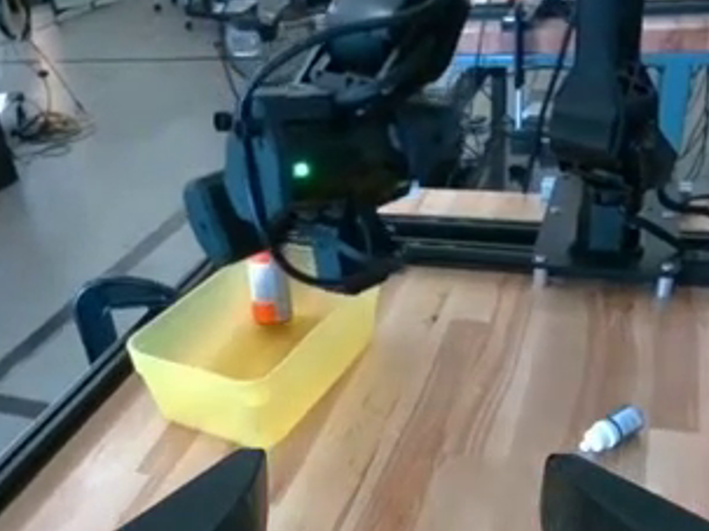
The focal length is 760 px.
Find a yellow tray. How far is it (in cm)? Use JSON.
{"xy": [258, 354], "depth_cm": 64.9}
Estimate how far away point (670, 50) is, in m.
1.514
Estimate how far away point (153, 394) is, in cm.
57.2
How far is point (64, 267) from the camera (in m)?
2.797
